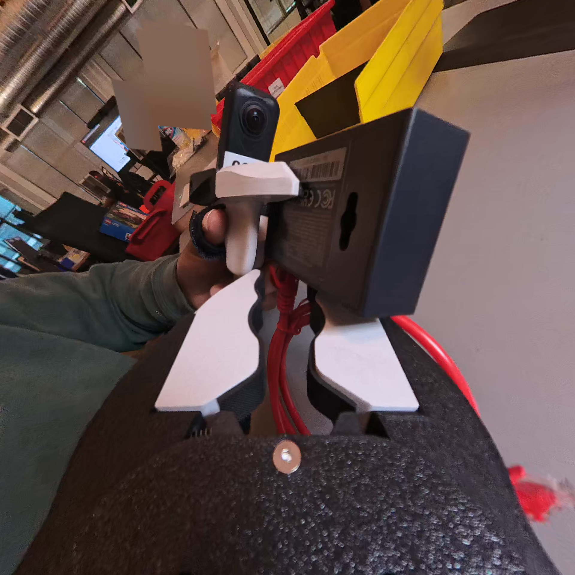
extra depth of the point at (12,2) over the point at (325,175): 307.6 cm
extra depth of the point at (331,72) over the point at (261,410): 26.6 cm
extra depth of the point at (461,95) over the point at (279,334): 15.7 cm
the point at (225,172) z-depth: 11.7 cm
